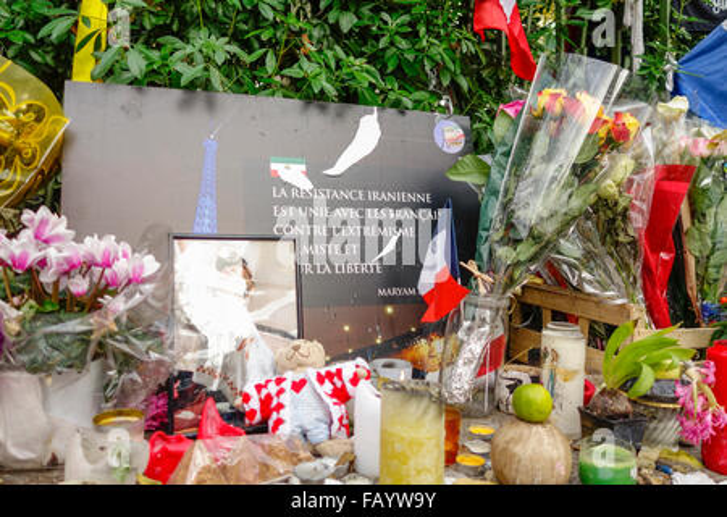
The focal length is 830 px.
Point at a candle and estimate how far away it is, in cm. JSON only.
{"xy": [564, 375], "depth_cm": 116.3}
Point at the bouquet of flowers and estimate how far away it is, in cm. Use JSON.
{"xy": [543, 184], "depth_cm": 121.8}
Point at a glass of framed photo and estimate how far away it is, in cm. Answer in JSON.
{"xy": [228, 317], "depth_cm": 118.5}
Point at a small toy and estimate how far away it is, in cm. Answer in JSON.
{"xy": [306, 398], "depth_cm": 110.0}
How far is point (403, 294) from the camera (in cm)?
137.3
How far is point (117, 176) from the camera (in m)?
1.23
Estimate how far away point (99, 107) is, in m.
1.23
